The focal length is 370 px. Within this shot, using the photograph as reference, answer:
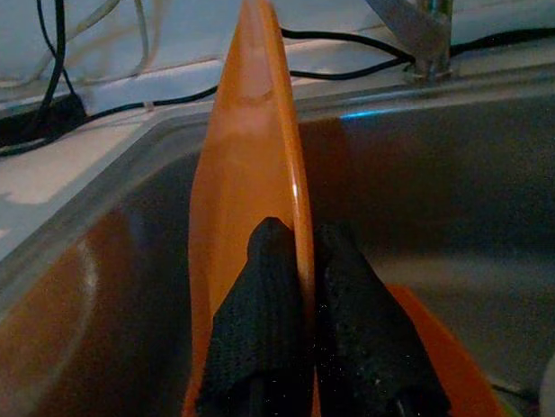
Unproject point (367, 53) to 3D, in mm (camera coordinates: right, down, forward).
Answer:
(82, -141, 326)

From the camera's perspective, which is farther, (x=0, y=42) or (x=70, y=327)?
(x=0, y=42)

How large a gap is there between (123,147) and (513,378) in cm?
36.7

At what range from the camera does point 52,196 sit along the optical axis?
28.2 centimetres

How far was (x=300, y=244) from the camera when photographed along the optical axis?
0.252ft

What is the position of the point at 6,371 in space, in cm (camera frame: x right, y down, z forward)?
(-13.1, 7.9, 17.5)

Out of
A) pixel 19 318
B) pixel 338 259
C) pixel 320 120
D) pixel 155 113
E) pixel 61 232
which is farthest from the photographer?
pixel 155 113

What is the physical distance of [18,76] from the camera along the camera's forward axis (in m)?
0.430

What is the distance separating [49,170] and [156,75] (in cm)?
15.1

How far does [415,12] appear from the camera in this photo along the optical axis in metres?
0.243

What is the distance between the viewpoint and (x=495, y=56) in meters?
0.296

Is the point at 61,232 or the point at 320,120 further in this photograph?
the point at 320,120

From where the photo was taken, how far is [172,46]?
380 millimetres

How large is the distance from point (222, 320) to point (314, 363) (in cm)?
2.0

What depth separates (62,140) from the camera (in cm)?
39.1

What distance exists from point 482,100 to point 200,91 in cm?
27.1

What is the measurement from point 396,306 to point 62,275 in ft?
0.685

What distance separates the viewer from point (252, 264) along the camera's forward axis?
0.073m

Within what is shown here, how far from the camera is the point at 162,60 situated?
39.1 cm

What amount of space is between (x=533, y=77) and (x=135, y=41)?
0.369 metres

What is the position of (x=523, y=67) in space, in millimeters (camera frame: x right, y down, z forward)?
(182, -104, 264)

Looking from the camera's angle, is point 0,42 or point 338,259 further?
point 0,42

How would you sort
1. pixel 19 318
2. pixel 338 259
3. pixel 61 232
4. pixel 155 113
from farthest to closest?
pixel 155 113 > pixel 61 232 > pixel 19 318 > pixel 338 259
